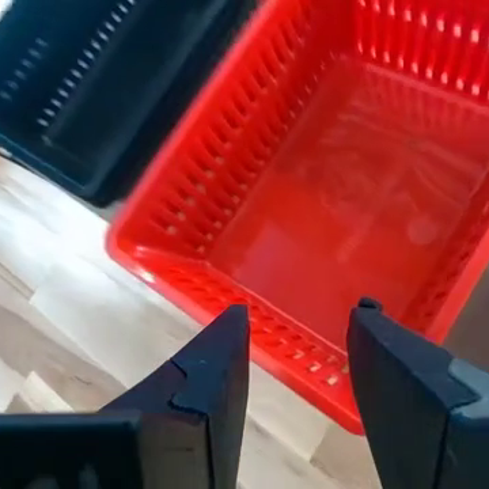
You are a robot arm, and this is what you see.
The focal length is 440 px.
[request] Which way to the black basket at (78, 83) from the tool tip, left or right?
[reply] Left.
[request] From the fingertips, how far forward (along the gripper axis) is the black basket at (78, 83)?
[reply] About 0.180 m.
